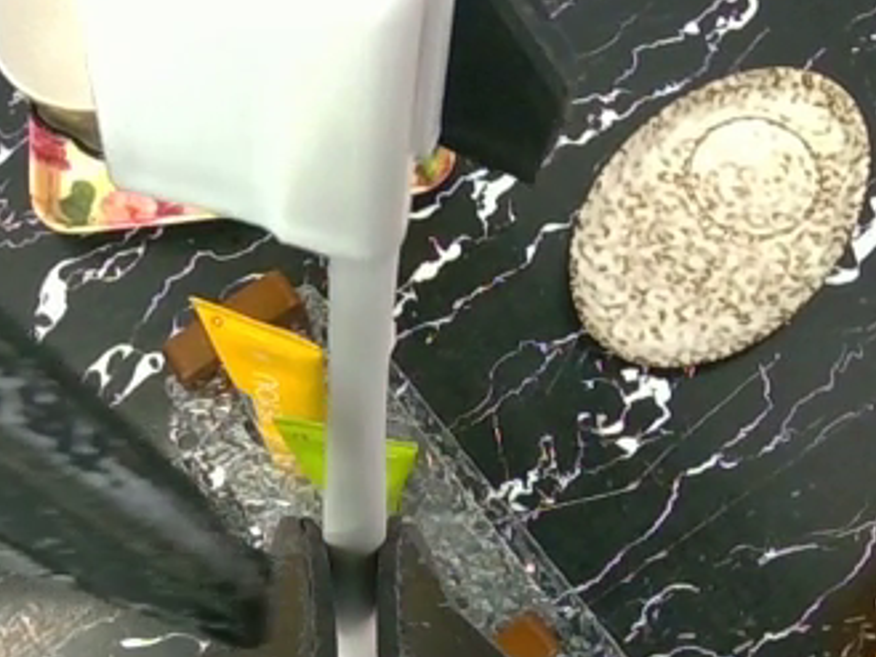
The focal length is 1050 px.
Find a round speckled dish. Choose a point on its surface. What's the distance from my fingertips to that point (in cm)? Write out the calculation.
Where the fingertips would meet: at (362, 551), depth ≈ 14.9 cm
Round speckled dish: at (717, 219), depth ≈ 50.6 cm
Ahead = object depth - fingertip depth = 50.6 - 14.9 = 35.7 cm
Right of the fingertips ≈ 16.8 cm
Down from the fingertips ≈ -11.5 cm
Straight-line distance = sqrt(ahead^2 + right^2 + down^2) = sqrt(35.7^2 + 16.8^2 + (-11.5)^2) = 41.1 cm
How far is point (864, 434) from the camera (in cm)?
48.0
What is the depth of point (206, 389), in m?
0.436
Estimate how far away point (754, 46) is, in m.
0.537
